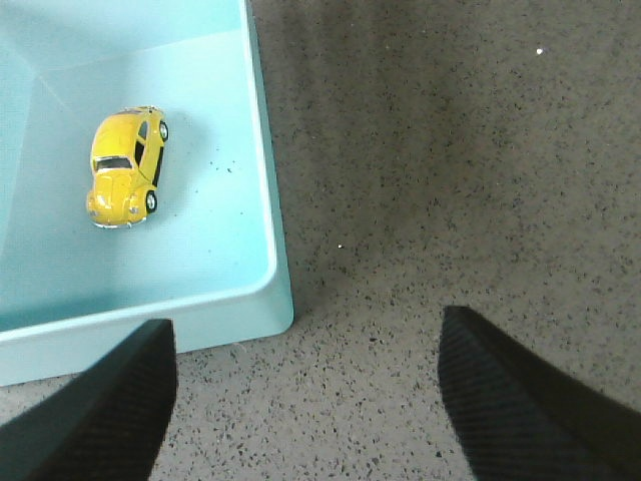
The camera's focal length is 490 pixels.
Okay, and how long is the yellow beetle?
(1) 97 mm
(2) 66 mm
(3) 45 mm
1

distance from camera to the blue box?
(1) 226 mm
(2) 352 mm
2

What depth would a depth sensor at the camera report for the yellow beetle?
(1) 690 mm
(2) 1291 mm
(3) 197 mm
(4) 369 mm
4

